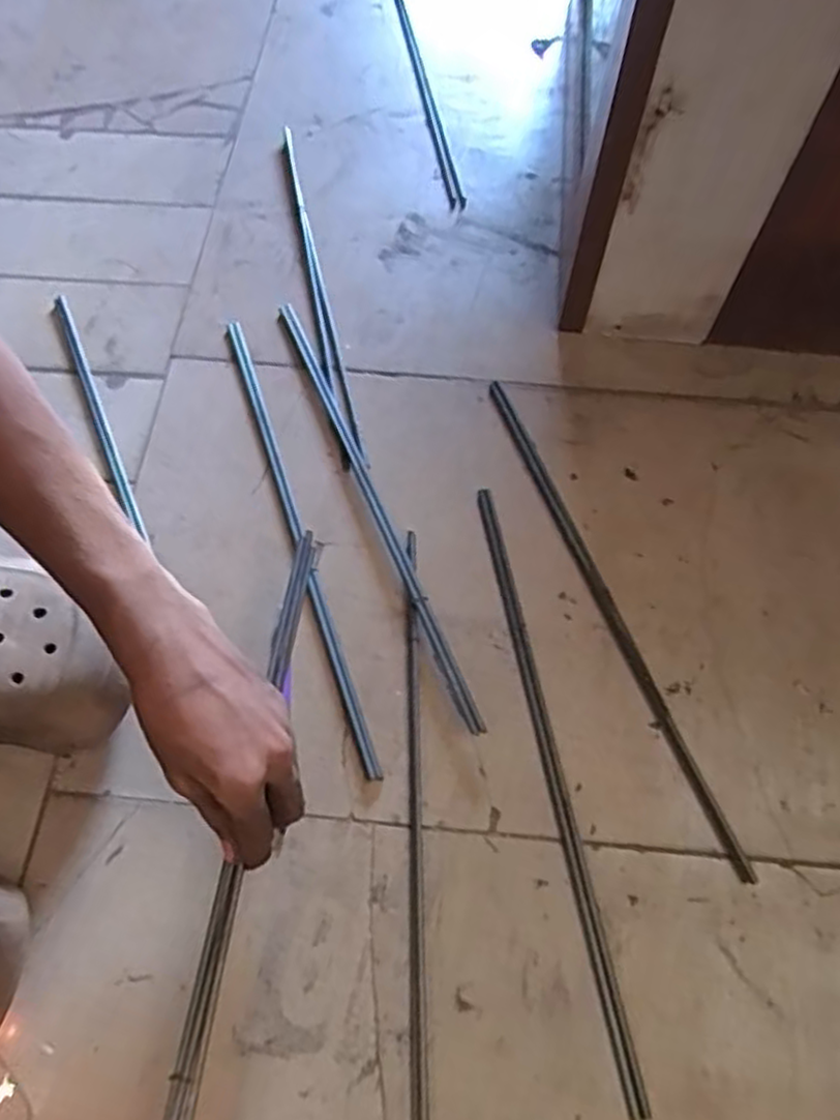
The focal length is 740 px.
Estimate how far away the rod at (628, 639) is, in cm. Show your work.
Opposite edges: (489, 384), (750, 885)
Actual size ≈ 39.8 cm
Size in the image = sqrt((750 - 489)^2 + (885 - 384)^2) = 565 px
Depth = focal length * actual size / size in the image = 740 * 39.8 / 565 = 52.1 cm
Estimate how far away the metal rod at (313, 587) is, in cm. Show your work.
Opposite edges: (229, 322), (373, 781)
Actual size ≈ 35.4 cm
Size in the image = sqrt((373 - 229)^2 + (781 - 322)^2) = 481 px
Depth = focal length * actual size / size in the image = 740 * 35.4 / 481 = 54.5 cm
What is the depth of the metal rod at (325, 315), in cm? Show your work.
Opposite edges: (284, 127), (356, 446)
Actual size ≈ 28.6 cm
Size in the image = sqrt((356 - 284)^2 + (446 - 127)^2) = 327 px
Depth = focal length * actual size / size in the image = 740 * 28.6 / 327 = 64.7 cm
